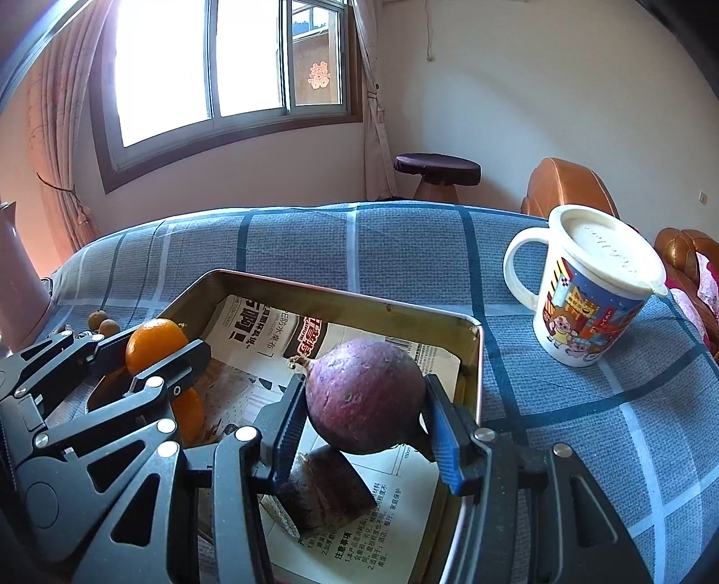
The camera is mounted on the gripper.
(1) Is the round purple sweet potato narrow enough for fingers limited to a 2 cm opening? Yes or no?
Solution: no
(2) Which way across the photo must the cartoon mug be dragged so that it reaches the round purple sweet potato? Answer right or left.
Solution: left
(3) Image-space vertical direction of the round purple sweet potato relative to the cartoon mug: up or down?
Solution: down
